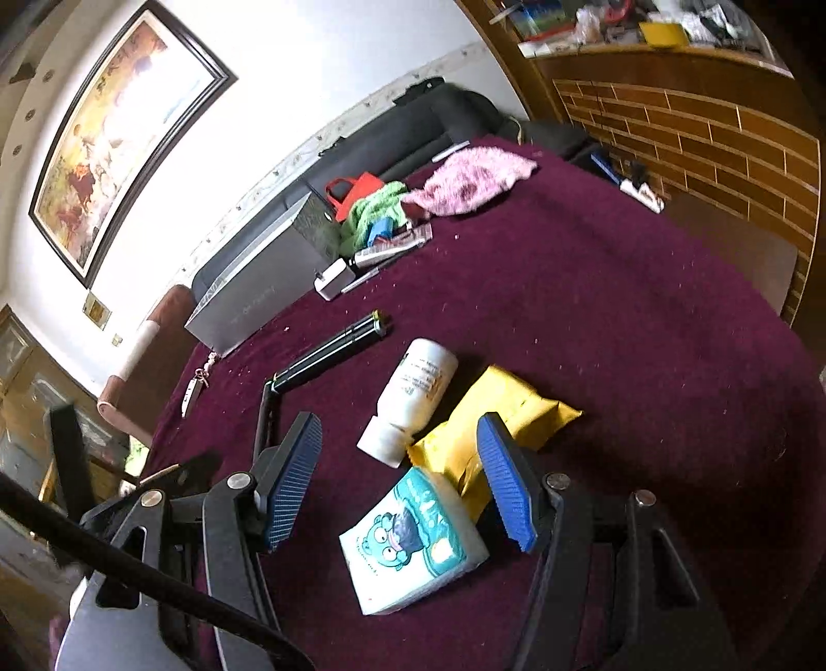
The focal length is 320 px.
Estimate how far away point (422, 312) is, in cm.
26.8
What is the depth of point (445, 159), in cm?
48.6
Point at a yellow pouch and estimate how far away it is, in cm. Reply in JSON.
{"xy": [531, 418], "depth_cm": 12.7}
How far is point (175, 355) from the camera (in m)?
1.39
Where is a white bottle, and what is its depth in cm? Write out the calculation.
Position in the image: (417, 385)
Opposite edges: (376, 458), (440, 345)
Size in the image = sqrt((440 - 376)**2 + (458 - 345)**2) = 130 px
True size ~ 7.6 cm
Depth = focal length * true size / size in the image = 320 * 7.6 / 130 = 18.7 cm
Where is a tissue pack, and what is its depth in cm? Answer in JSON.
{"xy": [417, 541], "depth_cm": 11.7}
